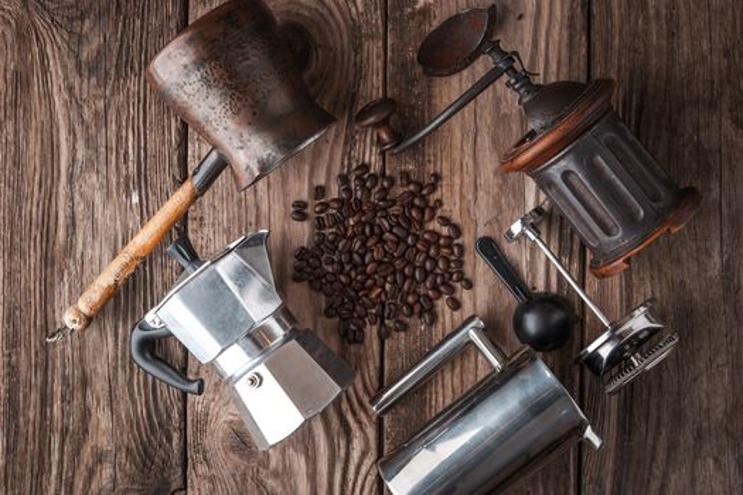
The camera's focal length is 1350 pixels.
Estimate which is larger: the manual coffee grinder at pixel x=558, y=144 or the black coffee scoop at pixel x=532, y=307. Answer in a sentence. Comparing the real dimensions of the manual coffee grinder at pixel x=558, y=144 and the black coffee scoop at pixel x=532, y=307, the bigger is the manual coffee grinder.
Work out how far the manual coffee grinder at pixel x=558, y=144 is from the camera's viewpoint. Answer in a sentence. The depth of the manual coffee grinder at pixel x=558, y=144 is 93.4 cm.
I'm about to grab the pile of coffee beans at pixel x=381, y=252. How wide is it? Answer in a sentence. For the pile of coffee beans at pixel x=381, y=252, the width is 13.7 cm.
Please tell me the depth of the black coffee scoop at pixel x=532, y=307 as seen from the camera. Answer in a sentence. The range from the camera to the black coffee scoop at pixel x=532, y=307 is 100.0 cm.
